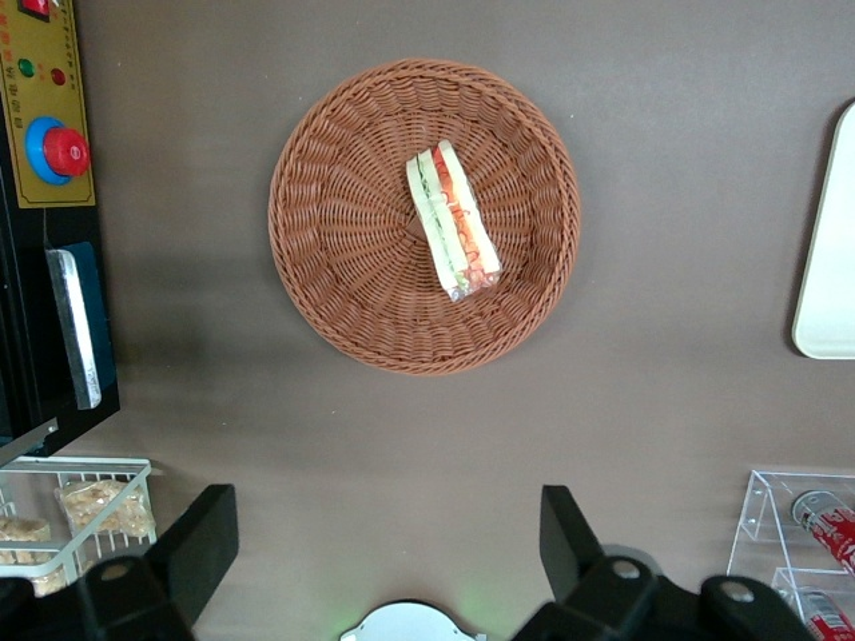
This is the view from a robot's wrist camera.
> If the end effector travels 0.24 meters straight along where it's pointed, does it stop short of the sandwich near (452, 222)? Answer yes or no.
yes
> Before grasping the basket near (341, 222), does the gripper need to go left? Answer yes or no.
yes
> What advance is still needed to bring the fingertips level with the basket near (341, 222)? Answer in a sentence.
The basket near (341, 222) lies ahead of the gripper tips, along the gripper axis, by 0.394 meters.
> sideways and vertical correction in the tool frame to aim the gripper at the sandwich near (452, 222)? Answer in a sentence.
The sideways and vertical offset from the gripper's axis to the sandwich near (452, 222) is 0.032 meters to the right and 0.094 meters up.
